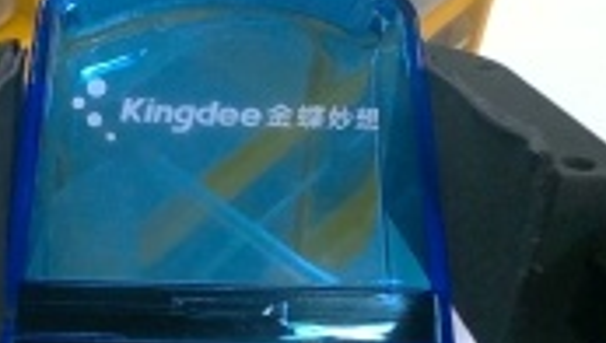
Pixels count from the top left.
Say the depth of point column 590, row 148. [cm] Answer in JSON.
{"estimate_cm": 9.0}
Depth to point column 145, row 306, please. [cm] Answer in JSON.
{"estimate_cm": 9.1}
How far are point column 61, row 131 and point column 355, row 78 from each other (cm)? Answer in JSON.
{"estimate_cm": 4.1}
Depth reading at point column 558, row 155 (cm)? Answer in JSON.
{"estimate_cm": 8.7}
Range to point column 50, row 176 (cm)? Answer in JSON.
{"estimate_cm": 9.5}
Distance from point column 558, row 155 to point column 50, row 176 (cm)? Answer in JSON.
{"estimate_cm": 6.0}
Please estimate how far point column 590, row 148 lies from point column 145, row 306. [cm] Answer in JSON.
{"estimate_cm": 5.3}
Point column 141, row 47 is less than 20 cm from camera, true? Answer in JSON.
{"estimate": true}
